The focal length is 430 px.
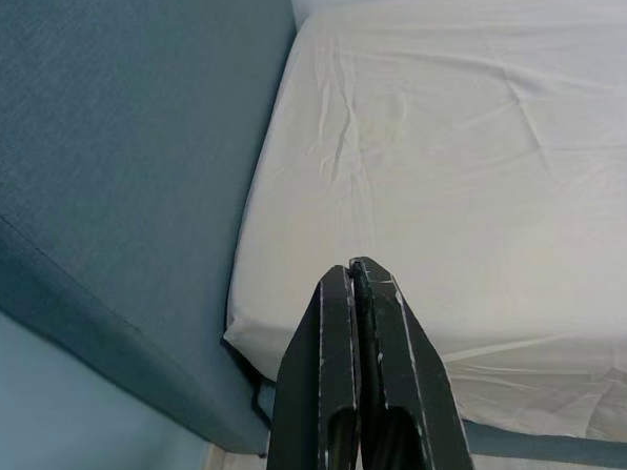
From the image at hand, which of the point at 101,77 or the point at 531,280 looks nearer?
the point at 101,77

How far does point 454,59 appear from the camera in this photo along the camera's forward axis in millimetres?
734

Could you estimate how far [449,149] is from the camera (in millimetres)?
591

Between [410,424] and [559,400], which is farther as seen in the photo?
[559,400]

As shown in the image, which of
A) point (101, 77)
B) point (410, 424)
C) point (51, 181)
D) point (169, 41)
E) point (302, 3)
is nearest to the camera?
point (410, 424)

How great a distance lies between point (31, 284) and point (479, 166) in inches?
19.68

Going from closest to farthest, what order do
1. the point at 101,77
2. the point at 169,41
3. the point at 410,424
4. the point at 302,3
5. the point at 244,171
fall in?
the point at 410,424, the point at 101,77, the point at 169,41, the point at 244,171, the point at 302,3

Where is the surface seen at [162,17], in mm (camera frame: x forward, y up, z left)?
(407, 206, 143)

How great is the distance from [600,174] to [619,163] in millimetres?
30

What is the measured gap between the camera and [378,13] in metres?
0.88

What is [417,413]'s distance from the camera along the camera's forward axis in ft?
0.21

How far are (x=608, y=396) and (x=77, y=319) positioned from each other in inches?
20.17

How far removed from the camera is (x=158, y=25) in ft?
1.31

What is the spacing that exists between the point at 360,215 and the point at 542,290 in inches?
8.71

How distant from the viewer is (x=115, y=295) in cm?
34.2

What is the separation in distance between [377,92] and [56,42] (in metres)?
0.53

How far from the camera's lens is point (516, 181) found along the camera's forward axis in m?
0.53

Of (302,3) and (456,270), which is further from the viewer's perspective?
(302,3)

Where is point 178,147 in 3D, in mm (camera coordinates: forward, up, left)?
(431, 87, 134)

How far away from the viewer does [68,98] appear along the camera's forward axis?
0.30 meters

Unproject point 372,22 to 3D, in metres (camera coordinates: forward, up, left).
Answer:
(0.859, 0.427, -0.120)

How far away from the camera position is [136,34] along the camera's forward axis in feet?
1.21

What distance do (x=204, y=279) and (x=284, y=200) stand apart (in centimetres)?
16.6
